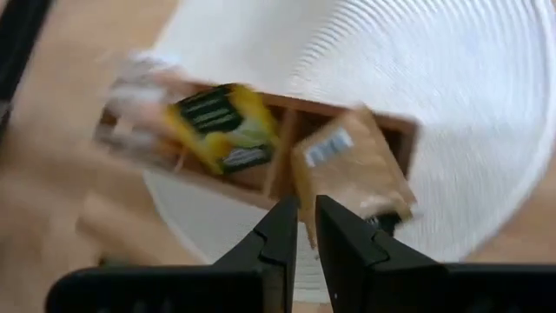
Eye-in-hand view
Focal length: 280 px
To close the horizontal gap between the green-yellow sachet seen at (221, 126) and the gripper by moving only the gripper, should it be shifted right or left? Answer: Left.
If the green-yellow sachet seen at (221, 126) were nudged slightly rightward in the image, would it get farther sideways from the tan sachet seen at (352, 165)? Answer: No.
